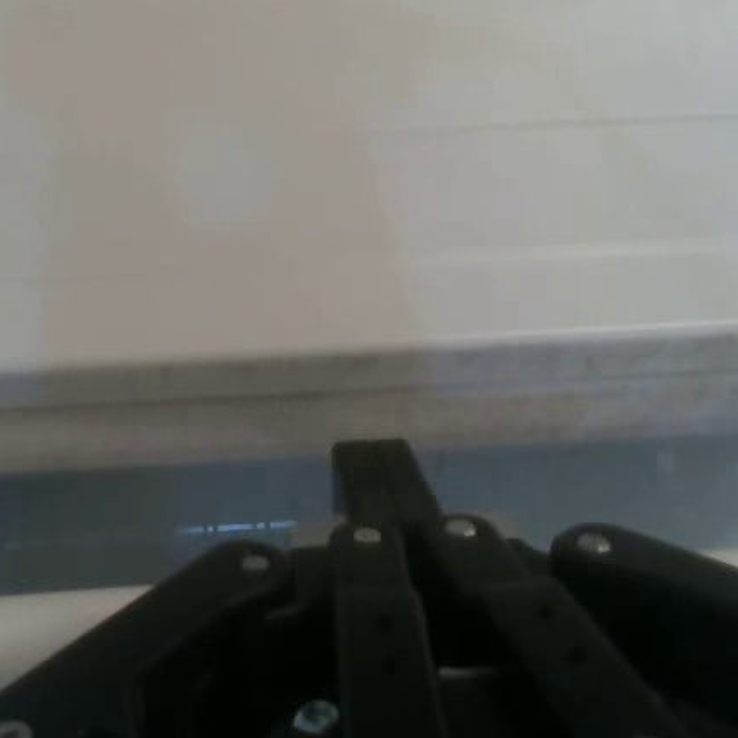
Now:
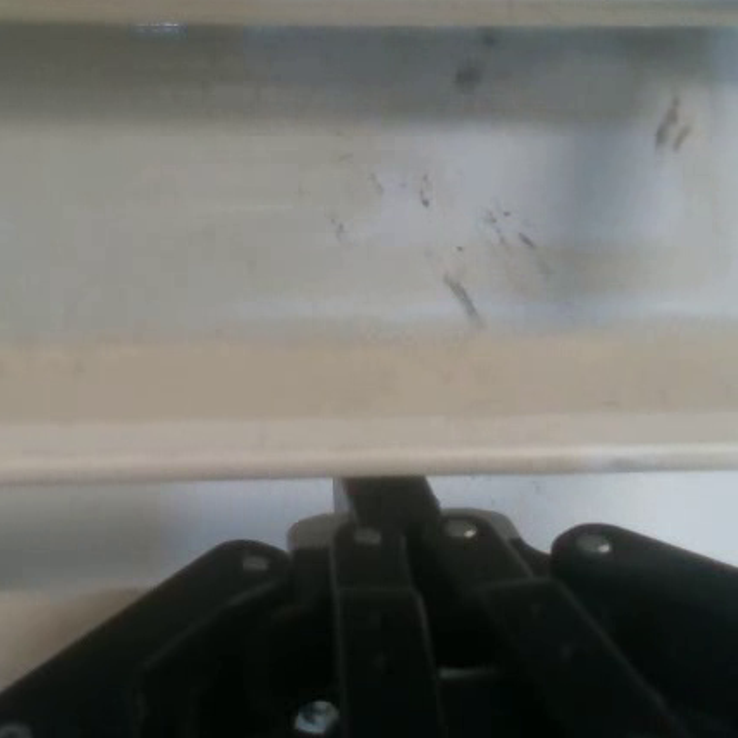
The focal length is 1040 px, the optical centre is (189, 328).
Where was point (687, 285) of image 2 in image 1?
out of view
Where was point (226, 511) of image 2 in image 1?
out of view
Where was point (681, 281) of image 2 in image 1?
out of view
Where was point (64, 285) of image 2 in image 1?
out of view
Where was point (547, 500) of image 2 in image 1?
out of view
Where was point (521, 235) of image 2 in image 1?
out of view
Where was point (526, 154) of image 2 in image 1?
out of view
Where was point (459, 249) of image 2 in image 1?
out of view
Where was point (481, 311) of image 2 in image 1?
out of view
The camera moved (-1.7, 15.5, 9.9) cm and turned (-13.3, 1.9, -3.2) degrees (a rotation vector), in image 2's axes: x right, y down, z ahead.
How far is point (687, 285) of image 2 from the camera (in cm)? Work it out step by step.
In image 1: out of view, so can't triangulate
Depth by eye ≈ 38.1 cm
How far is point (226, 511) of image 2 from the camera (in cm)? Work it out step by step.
In image 1: out of view, so can't triangulate
Depth by eye ≈ 35.4 cm
